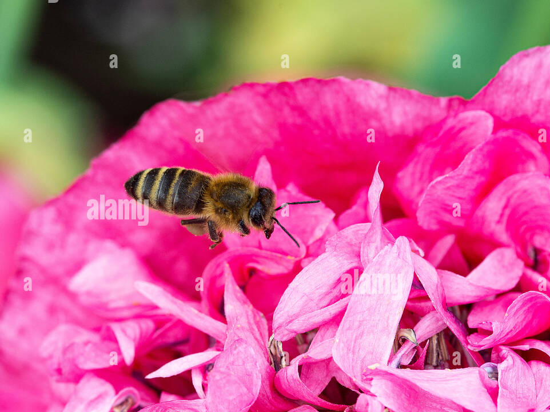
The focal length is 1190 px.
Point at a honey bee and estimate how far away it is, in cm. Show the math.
Position in the image: (208, 200)
Edge pixels: (126, 183), (319, 202)
Size in the image = sqrt((319 - 126)**2 + (202 - 183)**2) = 194 px
Real size ~ 1.8 cm
Distance from the camera = focal length * real size / size in the image = 1190 * 1.8 / 194 = 11.0 cm
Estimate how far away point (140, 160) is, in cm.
11.3
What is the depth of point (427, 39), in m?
0.13
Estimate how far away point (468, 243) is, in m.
0.11
